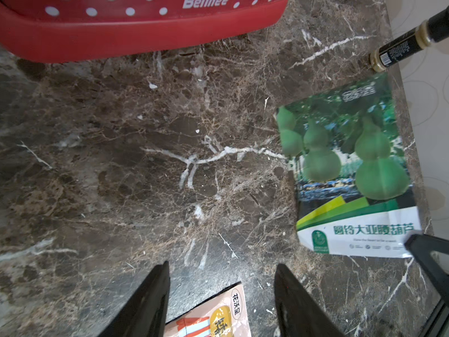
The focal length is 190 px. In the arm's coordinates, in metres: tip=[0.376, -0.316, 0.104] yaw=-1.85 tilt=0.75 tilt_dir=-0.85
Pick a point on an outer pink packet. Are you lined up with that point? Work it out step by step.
Outer pink packet: pixel (219, 318)
Going straight down, the gripper lands at: (175, 240)
Error right in the picture ≈ 0.044 m
Error up in the picture ≈ -0.073 m
Picture right, in the arm's axes = (cos(yaw), sin(yaw)) = (cos(-1.85), sin(-1.85)) = (-0.276, -0.961)
Picture up, in the arm's axes = (-sin(yaw), cos(yaw)) = (0.961, -0.276)
Move = error right × picture right + error up × picture up = 0.044 × (-0.276, -0.961) + (-0.073) × (0.961, -0.276) = (-0.082, -0.022) m
Goal = tip + move = (0.376, -0.316) + (-0.082, -0.022) = (0.294, -0.338) m
Distance to move = √((-0.082)² + (-0.022)²) = 0.085 m
Lined up (within 0.02 m)? 0.085 ≥ 0.02, so no
